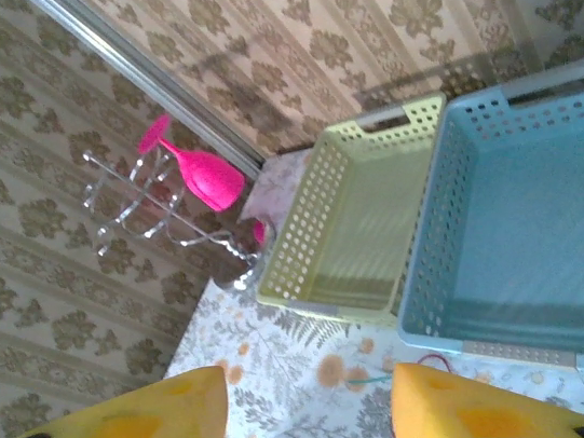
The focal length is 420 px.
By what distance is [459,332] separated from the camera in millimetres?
422

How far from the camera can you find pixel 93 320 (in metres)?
0.74

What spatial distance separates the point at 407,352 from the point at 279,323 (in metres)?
0.22

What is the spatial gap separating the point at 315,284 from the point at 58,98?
53.0cm

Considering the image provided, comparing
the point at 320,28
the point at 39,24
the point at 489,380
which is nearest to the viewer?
the point at 489,380

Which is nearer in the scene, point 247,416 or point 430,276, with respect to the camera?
point 430,276

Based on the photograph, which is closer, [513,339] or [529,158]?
[513,339]

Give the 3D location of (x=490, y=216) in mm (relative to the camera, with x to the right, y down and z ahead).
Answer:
(224, -3, 468)

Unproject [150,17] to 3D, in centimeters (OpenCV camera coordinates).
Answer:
(-22.9, -32.6, 69.0)

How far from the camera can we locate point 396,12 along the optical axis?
0.52 metres

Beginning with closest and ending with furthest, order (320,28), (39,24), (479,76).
(479,76)
(320,28)
(39,24)

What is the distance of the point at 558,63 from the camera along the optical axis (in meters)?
0.49

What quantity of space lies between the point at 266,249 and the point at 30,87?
1.513 feet

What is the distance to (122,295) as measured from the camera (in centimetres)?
77.2

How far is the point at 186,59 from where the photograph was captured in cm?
75.2

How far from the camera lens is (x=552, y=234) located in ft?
1.34

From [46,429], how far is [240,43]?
26.73 inches

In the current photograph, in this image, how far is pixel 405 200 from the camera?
567mm

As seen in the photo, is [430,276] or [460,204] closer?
[430,276]

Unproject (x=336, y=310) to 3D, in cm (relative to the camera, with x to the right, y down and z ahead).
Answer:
(4.7, 9.6, 44.3)

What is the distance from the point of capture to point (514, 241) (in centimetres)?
43.3

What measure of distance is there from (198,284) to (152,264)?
107mm

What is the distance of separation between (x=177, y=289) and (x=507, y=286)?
2.048 feet
